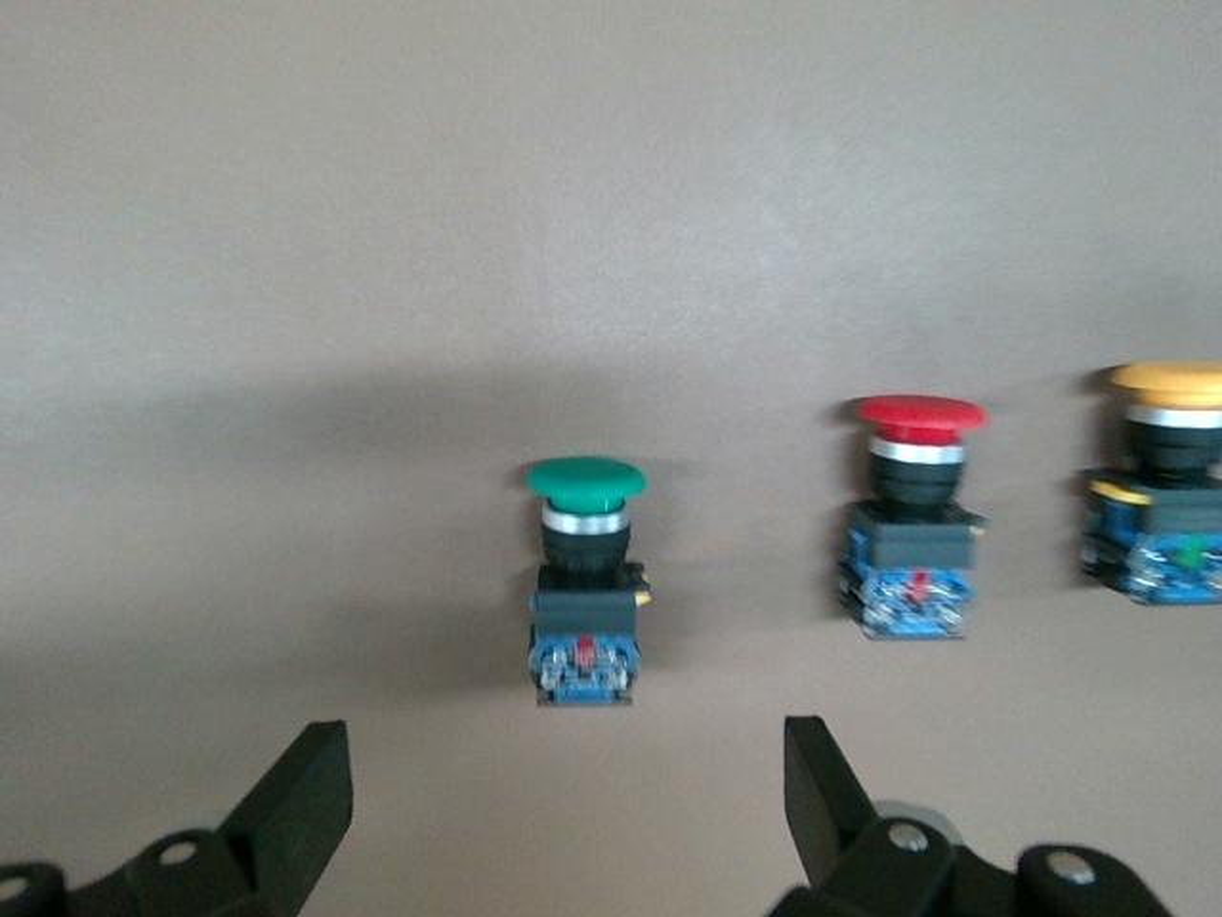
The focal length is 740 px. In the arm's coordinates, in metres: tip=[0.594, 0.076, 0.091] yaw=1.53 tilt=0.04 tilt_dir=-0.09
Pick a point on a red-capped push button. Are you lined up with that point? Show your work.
Red-capped push button: at (919, 516)
Going straight down, the gripper lands at: (579, 615)
Error right in the image ≈ 0.109 m
Error up in the image ≈ 0.029 m
Image right, in the arm's axes = (cos(yaw), sin(yaw)) = (cos(1.53), sin(1.53)) = (0.041, 0.999)
Image up, in the arm's axes = (-sin(yaw), cos(yaw)) = (-0.999, 0.041)
Move = error right × image right + error up × image up = 0.109 × (0.041, 0.999) + 0.029 × (-0.999, 0.041) = (-0.025, 0.110) m
Goal = tip + move = (0.594, 0.076) + (-0.025, 0.110) = (0.569, 0.186) m
Length of the move = √((-0.025)² + 0.110²) = 0.113 m
Lined up (within 0.02 m)? 0.113 ≥ 0.02, so no
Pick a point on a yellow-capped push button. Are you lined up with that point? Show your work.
Yellow-capped push button: at (1167, 480)
Going straight down, the gripper lands at: (579, 615)
Error right in the image ≈ 0.192 m
Error up in the image ≈ 0.040 m
Image right, in the arm's axes = (cos(yaw), sin(yaw)) = (cos(1.53), sin(1.53)) = (0.041, 0.999)
Image up, in the arm's axes = (-sin(yaw), cos(yaw)) = (-0.999, 0.041)
Move = error right × image right + error up × image up = 0.192 × (0.041, 0.999) + 0.040 × (-0.999, 0.041) = (-0.032, 0.193) m
Goal = tip + move = (0.594, 0.076) + (-0.032, 0.193) = (0.562, 0.269) m
Length of the move = √((-0.032)² + 0.193²) = 0.196 m
Lined up (within 0.02 m)? 0.196 ≥ 0.02, so no
